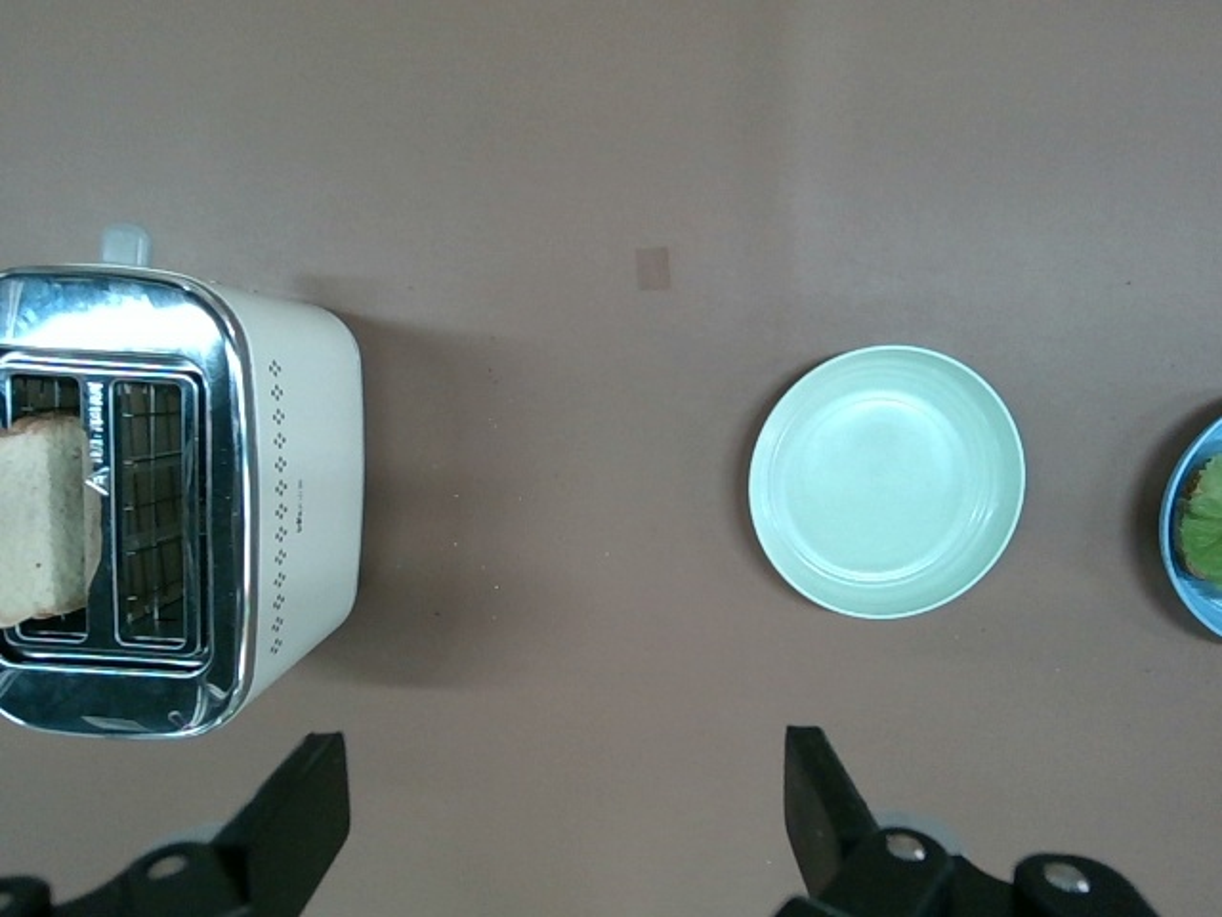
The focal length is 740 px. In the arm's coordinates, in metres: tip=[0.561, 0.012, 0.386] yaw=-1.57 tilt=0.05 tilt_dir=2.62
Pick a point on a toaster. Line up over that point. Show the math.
Toaster: at (287, 509)
Where the gripper would land: (616, 481)
Gap right in the image ≈ -0.182 m
Gap up in the image ≈ 0.009 m (measured in the arm's xy plane; from this camera angle, the point appears below the landing spot)
Image right, in the arm's axes = (cos(yaw), sin(yaw)) = (cos(-1.57), sin(-1.57)) = (0.001, -1.000)
Image up, in the arm's axes = (-sin(yaw), cos(yaw)) = (1.000, 0.001)
Move = gap right × image right + gap up × image up = -0.182 × (0.001, -1.000) + 0.009 × (1.000, 0.001) = (0.009, 0.182) m
Target = tip + move = (0.561, 0.012) + (0.009, 0.182) = (0.570, 0.194) m
Distance to move = √(0.009² + 0.182²) = 0.182 m
Lined up already (within 0.02 m)? 0.182 ≥ 0.02, so no
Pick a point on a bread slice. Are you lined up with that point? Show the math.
Bread slice: at (44, 520)
Where the gripper would land: (616, 481)
Gap right in the image ≈ -0.287 m
Gap up in the image ≈ 0.014 m (measured in the arm's xy plane; from this camera angle, the point appears below the landing spot)
Image right, in the arm's axes = (cos(yaw), sin(yaw)) = (cos(-1.57), sin(-1.57)) = (0.001, -1.000)
Image up, in the arm's axes = (-sin(yaw), cos(yaw)) = (1.000, 0.001)
Move = gap right × image right + gap up × image up = -0.287 × (0.001, -1.000) + 0.014 × (1.000, 0.001) = (0.014, 0.287) m
Target = tip + move = (0.561, 0.012) + (0.014, 0.287) = (0.575, 0.299) m
Distance to move = √(0.014² + 0.287²) = 0.287 m
Lined up (within 0.02 m)? 0.287 ≥ 0.02, so no
